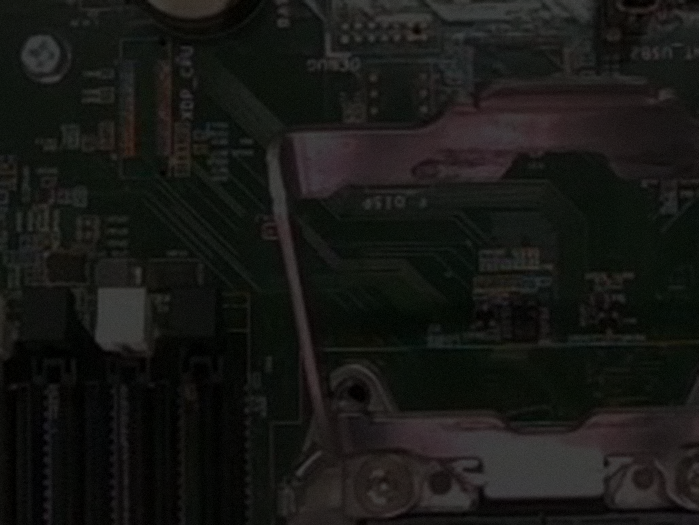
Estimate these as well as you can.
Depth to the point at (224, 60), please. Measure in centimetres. 16.8cm
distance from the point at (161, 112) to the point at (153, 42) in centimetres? 1.1cm
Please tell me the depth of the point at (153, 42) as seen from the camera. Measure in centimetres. 16.9cm
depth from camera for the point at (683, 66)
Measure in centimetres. 16.0cm
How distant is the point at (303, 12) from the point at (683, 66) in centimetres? 5.9cm
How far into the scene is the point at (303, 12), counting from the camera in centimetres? 16.7cm
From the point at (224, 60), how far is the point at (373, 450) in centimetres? 6.3cm
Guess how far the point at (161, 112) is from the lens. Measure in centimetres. 16.9cm
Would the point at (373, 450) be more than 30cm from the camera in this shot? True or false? false
